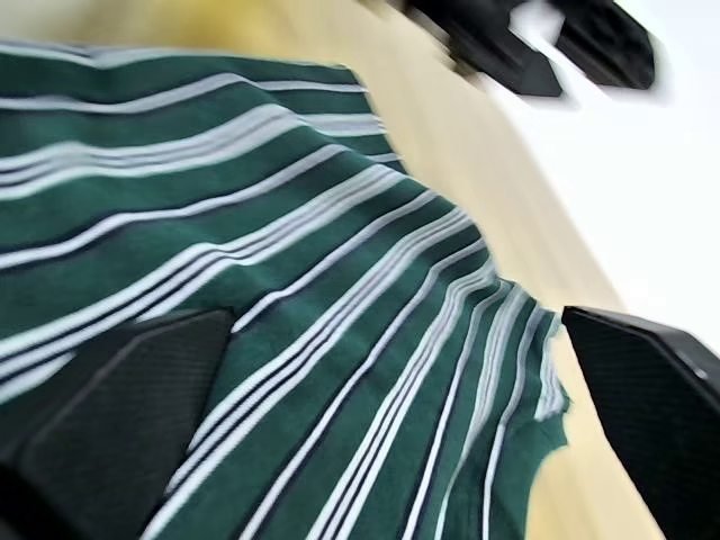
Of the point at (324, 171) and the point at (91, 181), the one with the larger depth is the point at (324, 171).
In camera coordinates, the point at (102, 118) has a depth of 12.3 centimeters.
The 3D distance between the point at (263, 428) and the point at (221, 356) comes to 3.8 centimeters.
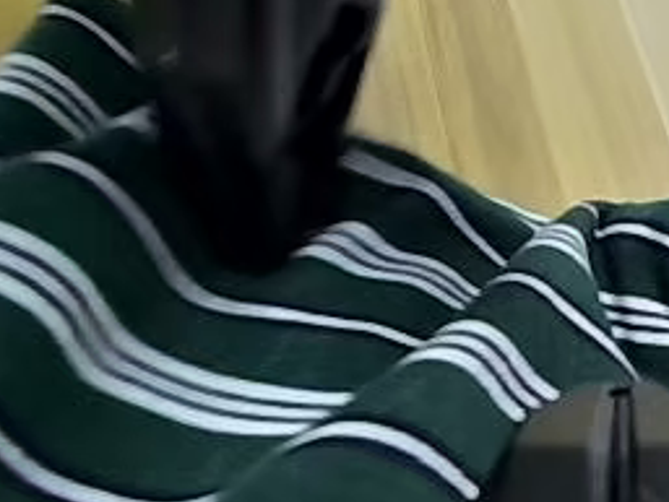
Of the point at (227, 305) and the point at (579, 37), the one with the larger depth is the point at (579, 37).
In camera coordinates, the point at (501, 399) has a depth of 12.7 centimeters.
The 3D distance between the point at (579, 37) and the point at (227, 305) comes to 22.1 centimeters.
